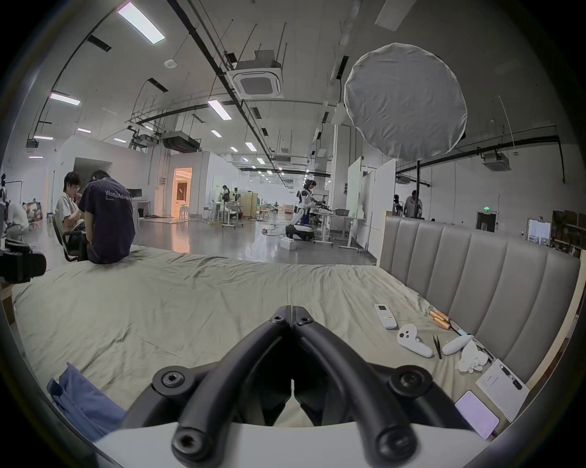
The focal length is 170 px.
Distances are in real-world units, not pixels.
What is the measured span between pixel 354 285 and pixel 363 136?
40.77 inches

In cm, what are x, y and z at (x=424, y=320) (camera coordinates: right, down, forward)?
(47.1, 31.2, 45.5)

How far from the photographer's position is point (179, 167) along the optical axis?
19.986ft

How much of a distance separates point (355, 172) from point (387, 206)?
1.767 metres

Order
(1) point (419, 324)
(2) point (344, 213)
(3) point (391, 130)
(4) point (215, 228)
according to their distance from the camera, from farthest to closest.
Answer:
1. (4) point (215, 228)
2. (2) point (344, 213)
3. (3) point (391, 130)
4. (1) point (419, 324)

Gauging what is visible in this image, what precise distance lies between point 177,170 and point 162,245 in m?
5.213

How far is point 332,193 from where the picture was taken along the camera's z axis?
5.703 metres

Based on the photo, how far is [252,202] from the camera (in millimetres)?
6999

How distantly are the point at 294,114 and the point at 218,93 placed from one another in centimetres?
316.8

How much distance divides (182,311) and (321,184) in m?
7.181

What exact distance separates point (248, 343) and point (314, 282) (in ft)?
2.489

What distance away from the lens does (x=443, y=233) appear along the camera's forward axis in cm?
54.0

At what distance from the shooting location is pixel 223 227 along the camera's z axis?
5.281 meters

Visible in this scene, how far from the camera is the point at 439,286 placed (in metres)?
0.521

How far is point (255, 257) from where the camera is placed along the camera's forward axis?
2.761 metres

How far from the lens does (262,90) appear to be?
107.10 inches

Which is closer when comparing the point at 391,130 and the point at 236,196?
the point at 391,130

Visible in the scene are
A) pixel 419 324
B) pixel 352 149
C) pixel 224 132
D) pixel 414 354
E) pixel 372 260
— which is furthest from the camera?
pixel 224 132

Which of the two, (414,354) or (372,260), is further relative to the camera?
(372,260)

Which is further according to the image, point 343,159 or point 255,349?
point 343,159

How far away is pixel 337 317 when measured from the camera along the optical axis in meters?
0.525

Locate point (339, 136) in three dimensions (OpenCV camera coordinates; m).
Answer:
(1.676, -3.570, 5.529)

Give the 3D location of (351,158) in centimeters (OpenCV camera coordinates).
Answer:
(209.8, -270.3, 561.5)
